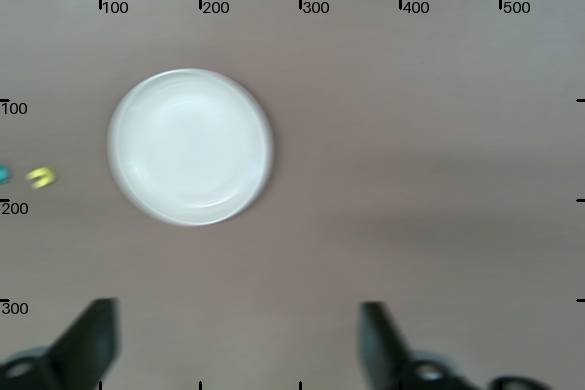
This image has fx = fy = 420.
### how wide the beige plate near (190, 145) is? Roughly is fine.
roughly 20 cm

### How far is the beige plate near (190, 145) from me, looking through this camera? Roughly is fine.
roughly 54 cm

